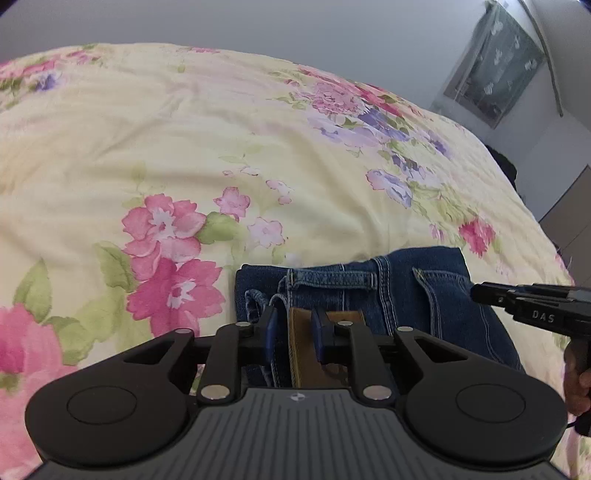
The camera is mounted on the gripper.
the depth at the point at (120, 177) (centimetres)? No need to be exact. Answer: 20 cm
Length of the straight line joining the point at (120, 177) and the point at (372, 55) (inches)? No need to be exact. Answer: 72 in
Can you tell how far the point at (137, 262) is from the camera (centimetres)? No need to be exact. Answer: 17 cm
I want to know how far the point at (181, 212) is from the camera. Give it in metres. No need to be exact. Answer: 0.21 m
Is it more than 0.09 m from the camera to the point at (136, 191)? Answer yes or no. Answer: yes
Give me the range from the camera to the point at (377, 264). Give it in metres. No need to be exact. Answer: 0.19 m
